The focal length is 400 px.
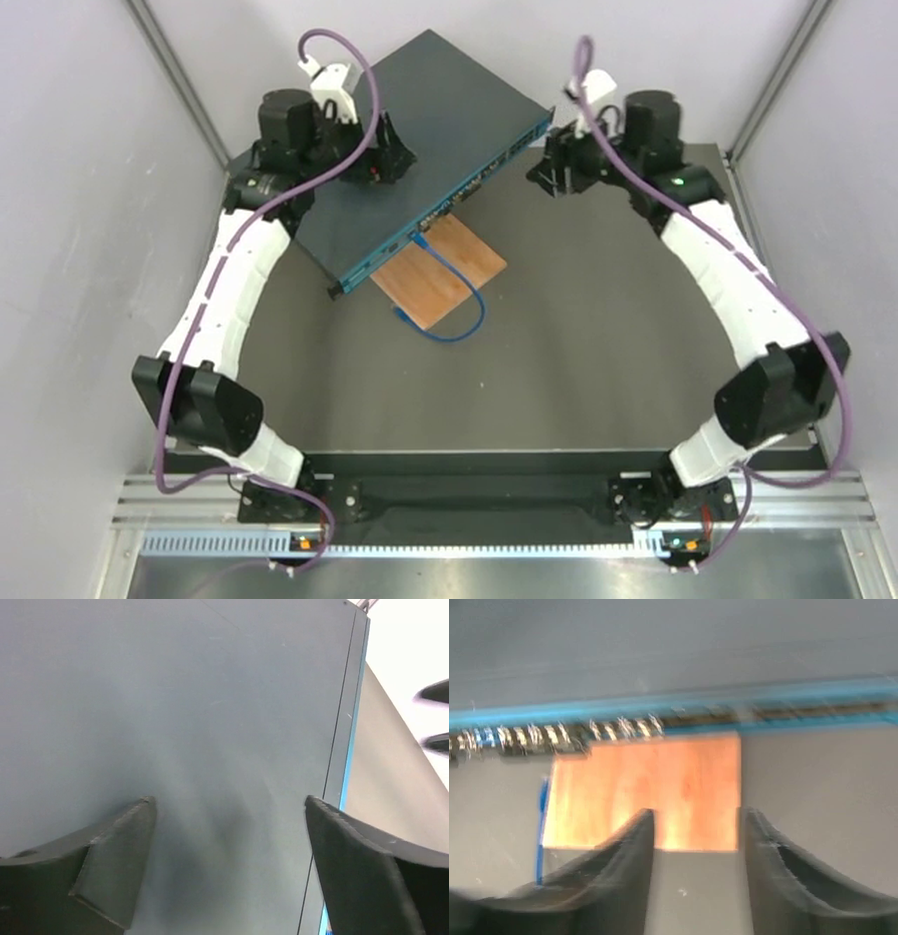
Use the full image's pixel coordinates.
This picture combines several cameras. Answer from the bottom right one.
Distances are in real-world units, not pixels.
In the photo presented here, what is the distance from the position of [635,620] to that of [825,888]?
0.129 meters

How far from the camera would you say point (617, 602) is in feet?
0.550

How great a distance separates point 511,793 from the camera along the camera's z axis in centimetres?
50.1

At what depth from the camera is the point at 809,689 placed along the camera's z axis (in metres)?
0.139

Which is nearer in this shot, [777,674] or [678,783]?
[777,674]

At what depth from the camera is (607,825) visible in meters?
0.453

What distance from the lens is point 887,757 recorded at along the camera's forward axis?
16.60 inches

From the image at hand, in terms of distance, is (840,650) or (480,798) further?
(480,798)

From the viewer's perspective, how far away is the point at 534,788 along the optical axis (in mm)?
496

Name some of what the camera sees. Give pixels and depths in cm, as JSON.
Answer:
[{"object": "board", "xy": [650, 784], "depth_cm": 45.7}, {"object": "ports", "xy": [540, 735], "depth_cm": 17.2}]

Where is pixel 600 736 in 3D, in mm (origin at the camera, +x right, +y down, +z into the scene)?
(-31, -13, 173)

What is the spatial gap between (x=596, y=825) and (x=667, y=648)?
330 millimetres

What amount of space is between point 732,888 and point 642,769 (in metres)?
0.168

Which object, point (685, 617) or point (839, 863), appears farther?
point (839, 863)

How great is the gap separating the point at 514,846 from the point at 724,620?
413mm

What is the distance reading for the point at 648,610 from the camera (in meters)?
0.163

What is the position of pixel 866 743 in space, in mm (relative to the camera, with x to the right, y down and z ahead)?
(221, -26, 431)

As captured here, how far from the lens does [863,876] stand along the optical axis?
391mm
